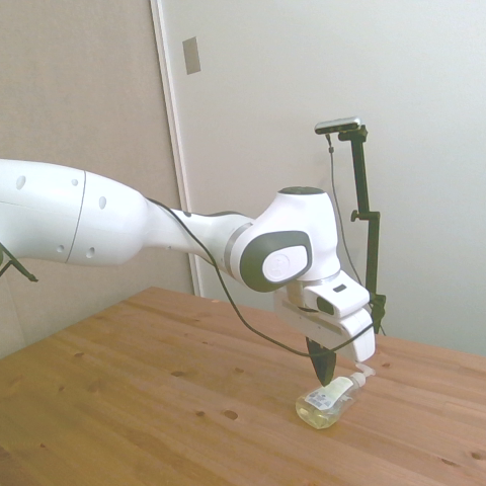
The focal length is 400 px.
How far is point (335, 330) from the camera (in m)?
0.593
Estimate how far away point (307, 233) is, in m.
0.544
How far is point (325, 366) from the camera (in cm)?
65.8
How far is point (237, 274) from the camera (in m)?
0.545
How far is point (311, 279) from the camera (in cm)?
58.1
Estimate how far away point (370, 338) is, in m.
0.566
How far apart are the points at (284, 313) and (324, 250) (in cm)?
18.1
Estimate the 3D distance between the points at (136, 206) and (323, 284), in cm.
30.1
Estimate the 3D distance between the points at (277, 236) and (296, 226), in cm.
3.6
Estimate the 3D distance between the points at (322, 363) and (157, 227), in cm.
36.0
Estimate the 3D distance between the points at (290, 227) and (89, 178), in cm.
26.8
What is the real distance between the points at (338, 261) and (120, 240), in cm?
33.3
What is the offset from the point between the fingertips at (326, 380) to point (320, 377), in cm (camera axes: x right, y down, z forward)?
-1.3, -0.8, -0.8
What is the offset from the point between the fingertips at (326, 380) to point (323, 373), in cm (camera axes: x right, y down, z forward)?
-1.1, -1.9, -2.0
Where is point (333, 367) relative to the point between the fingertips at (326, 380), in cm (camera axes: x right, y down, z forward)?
0.7, -2.9, -1.8
